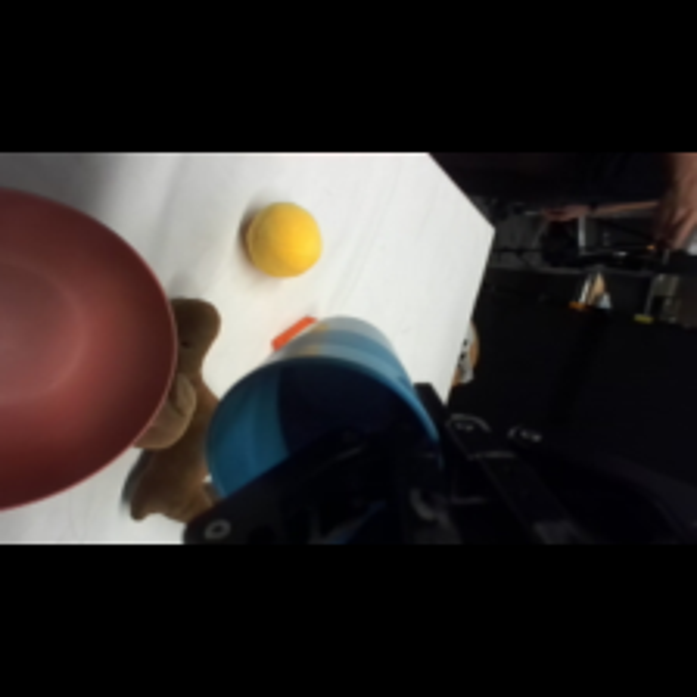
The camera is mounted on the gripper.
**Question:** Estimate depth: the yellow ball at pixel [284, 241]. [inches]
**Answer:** 12.6in.

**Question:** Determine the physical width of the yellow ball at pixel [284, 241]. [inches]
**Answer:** 2.5in.

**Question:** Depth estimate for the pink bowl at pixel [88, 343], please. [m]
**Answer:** 0.267m.

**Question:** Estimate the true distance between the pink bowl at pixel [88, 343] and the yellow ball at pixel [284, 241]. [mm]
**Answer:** 166mm.

